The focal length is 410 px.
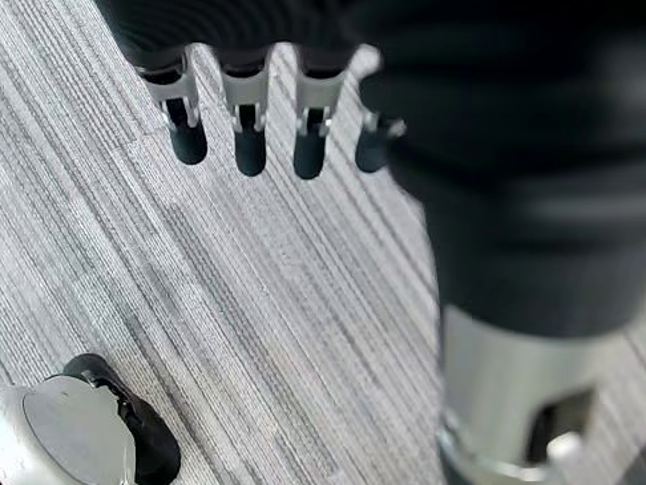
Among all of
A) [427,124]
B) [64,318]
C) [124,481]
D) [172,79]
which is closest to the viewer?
[427,124]

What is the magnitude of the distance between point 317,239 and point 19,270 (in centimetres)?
37.5

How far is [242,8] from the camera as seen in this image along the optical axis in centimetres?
6.9

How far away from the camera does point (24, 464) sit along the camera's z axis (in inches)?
8.20

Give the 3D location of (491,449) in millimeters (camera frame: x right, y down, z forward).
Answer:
(31, 39, 79)

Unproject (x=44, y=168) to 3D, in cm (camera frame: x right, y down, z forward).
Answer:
(-34.9, -9.3, 50.9)

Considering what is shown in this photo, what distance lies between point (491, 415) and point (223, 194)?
539mm

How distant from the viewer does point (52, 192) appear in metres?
0.51

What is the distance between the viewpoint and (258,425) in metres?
0.53

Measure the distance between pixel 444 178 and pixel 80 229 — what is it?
55.4 cm

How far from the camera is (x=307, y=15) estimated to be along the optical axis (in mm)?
67

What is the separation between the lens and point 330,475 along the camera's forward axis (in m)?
0.55

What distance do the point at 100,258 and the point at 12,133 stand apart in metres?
0.19

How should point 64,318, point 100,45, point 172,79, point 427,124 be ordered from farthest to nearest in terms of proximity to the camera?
point 100,45 > point 64,318 > point 172,79 > point 427,124

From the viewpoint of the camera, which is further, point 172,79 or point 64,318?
point 64,318

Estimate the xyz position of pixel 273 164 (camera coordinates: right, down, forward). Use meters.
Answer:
(-0.074, -0.116, 0.612)

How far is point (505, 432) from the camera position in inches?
2.98

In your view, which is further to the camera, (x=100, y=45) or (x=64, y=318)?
(x=100, y=45)

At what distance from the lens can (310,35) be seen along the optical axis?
79 millimetres

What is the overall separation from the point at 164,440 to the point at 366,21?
531 millimetres

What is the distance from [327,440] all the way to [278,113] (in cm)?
47.5

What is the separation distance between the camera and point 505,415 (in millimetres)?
73
